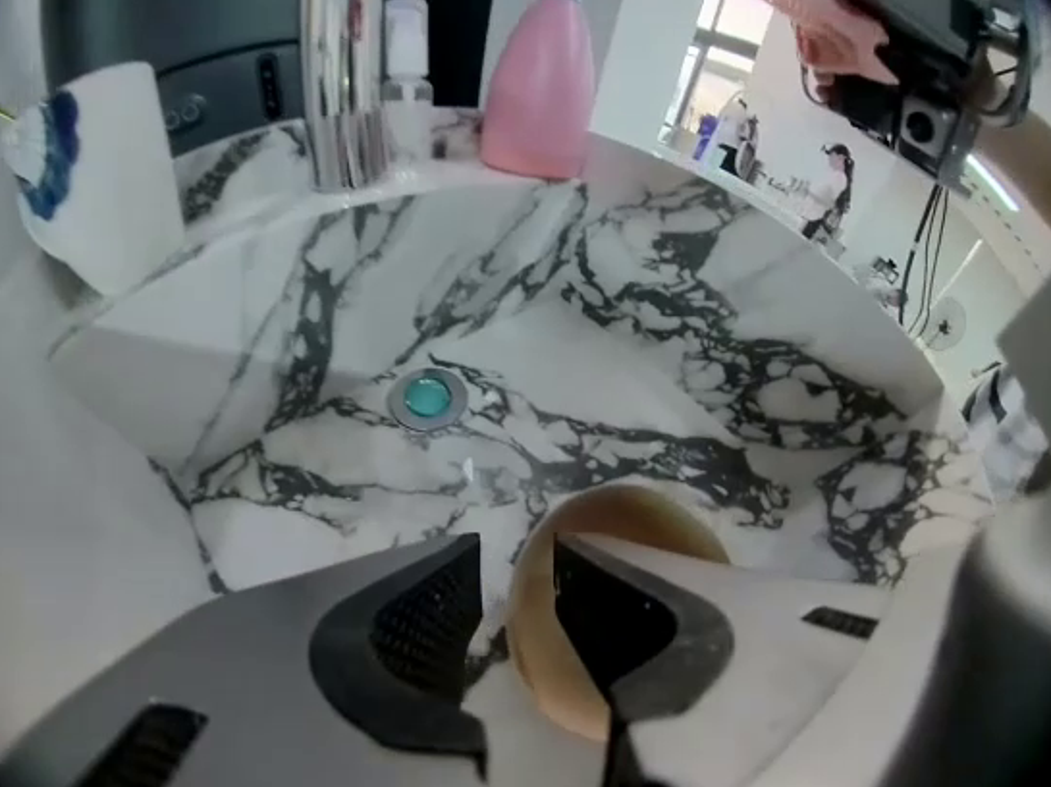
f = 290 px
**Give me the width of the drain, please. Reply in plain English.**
About 2.3 inches.

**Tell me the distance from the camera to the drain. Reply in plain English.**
It's 8.6 inches away.

